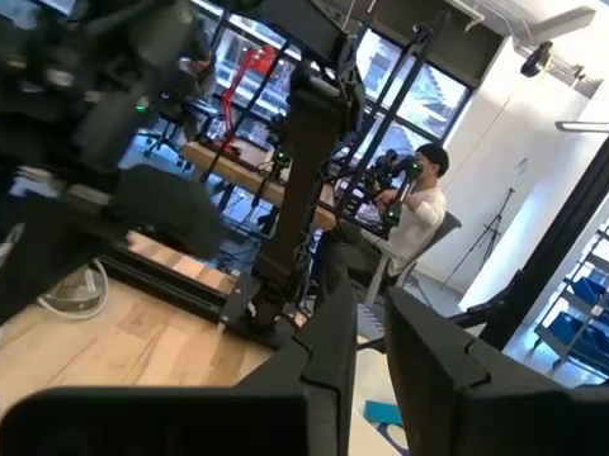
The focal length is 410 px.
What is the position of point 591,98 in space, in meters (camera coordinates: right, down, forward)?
(2.656, -1.203, 3.594)

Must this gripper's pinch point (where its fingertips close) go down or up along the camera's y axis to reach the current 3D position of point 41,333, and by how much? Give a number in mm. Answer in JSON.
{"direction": "down", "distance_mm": 101}

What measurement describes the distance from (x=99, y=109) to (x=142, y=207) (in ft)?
0.214

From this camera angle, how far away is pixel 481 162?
4.087 m

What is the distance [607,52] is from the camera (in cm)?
326.8

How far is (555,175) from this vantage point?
3715 millimetres

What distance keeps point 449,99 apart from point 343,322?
4606 millimetres

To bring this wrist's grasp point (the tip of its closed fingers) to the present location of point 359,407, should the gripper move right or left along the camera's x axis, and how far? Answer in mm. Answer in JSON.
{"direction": "right", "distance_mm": 61}

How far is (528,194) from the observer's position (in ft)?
13.056

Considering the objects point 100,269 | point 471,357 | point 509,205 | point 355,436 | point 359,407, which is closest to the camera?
point 471,357

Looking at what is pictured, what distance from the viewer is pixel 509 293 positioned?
637mm

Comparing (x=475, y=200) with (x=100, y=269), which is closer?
(x=100, y=269)

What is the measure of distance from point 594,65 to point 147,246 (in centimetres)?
424.2

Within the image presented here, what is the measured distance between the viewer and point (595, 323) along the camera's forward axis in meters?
3.633

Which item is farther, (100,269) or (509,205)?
(509,205)

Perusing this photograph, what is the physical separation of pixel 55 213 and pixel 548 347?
468.6 centimetres

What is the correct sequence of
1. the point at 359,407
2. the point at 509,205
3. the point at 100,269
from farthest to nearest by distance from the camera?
the point at 509,205 → the point at 100,269 → the point at 359,407

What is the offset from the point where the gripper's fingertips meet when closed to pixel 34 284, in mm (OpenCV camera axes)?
(-149, 8, 100)

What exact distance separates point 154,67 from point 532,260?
0.611 m

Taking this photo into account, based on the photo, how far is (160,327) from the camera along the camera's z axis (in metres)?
0.595

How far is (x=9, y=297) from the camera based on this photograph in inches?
7.96

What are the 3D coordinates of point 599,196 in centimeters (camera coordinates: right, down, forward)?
(44.4, -4.7, 58.3)

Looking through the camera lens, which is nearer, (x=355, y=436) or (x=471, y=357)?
(x=471, y=357)

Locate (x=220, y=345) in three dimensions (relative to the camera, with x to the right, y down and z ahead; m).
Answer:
(-0.124, 0.175, 0.619)

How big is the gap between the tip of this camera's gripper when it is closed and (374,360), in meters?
0.566

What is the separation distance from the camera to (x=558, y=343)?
3809mm

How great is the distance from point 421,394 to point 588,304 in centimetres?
458.2
